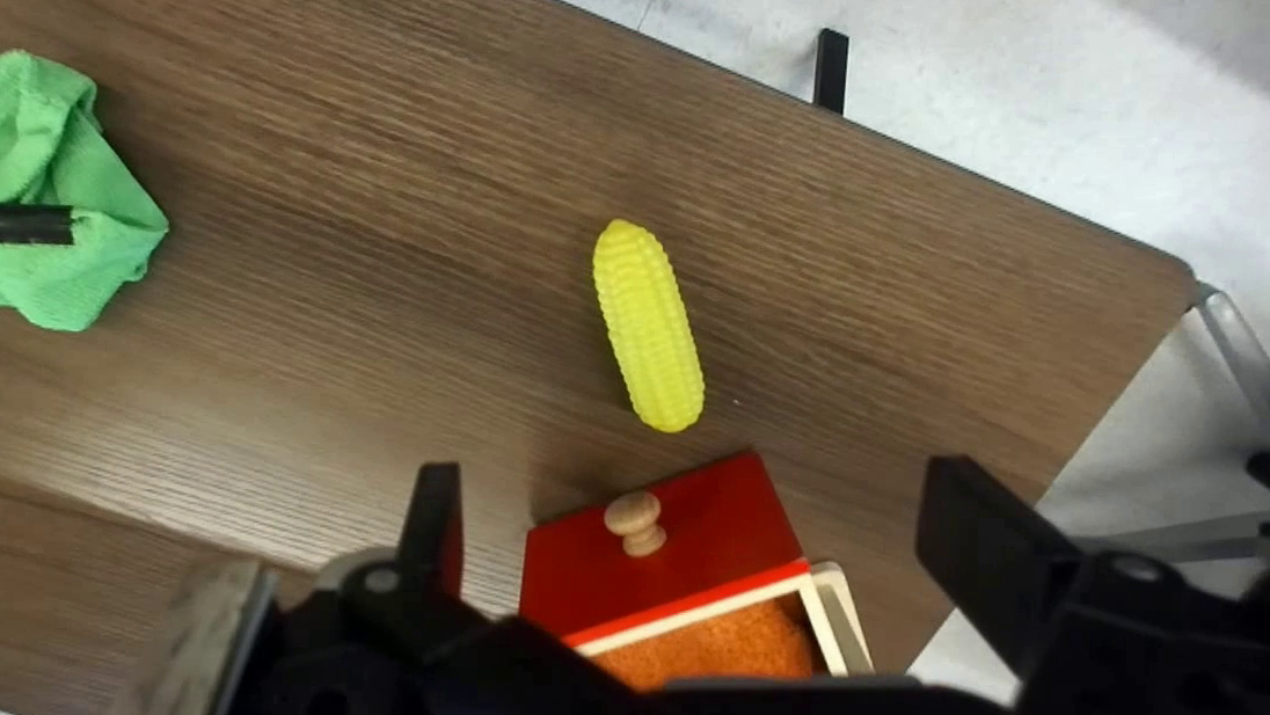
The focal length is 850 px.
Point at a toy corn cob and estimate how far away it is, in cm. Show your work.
Location: (650, 327)
Endpoints: (615, 220), (680, 431)
Apparent size = sqrt((680 - 615)**2 + (431 - 220)**2) = 221 px
True size ~ 8.9 cm
Depth = focal length * true size / apparent size = 850 * 8.9 / 221 = 34.2 cm
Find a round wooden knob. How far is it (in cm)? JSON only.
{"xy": [634, 522], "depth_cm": 36.0}
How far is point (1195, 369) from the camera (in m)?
1.129
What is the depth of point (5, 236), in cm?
31.3
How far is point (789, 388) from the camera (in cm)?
37.2
